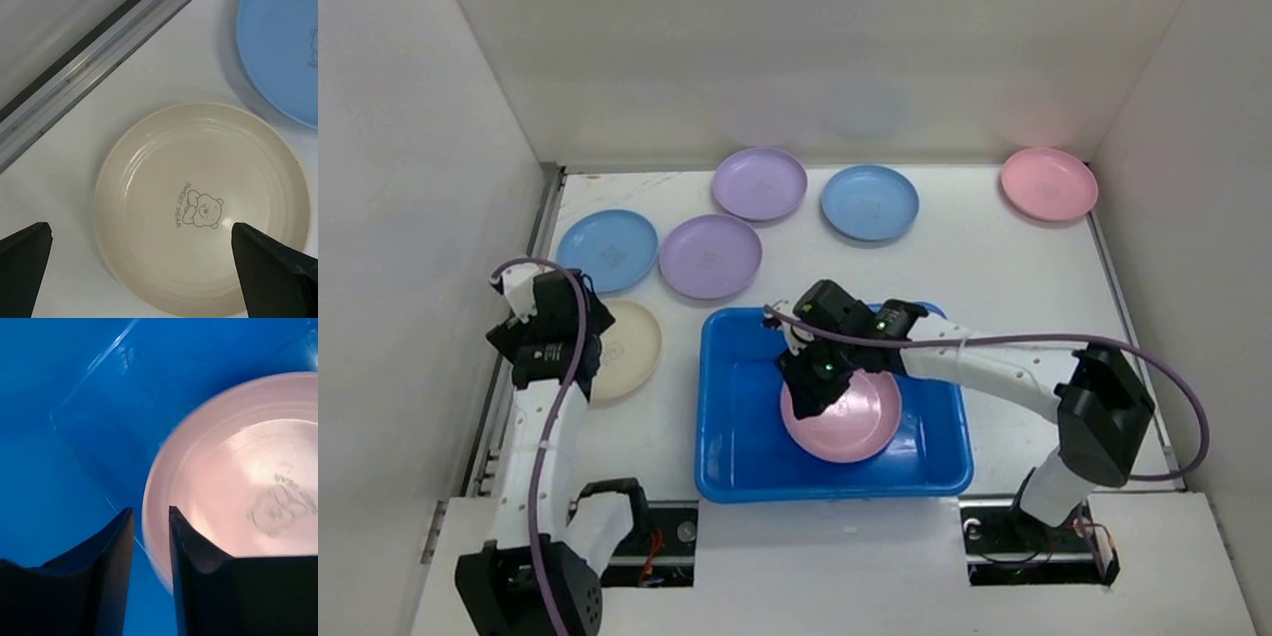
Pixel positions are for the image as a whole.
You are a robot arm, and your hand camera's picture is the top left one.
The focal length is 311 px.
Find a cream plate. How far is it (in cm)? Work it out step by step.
Position in the image: (203, 159)
Edges: (125, 284), (272, 129)
Span in the image = √((272 − 125)² + (284 − 129)²) = 214 px
Actual span ≈ 19.8 cm
Distance from the camera = focal length × actual span / span in the image = 311 × 19.8 / 214 = 28.8 cm
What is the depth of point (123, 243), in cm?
29.6
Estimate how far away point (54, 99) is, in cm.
32.2
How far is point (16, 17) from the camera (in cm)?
27.6
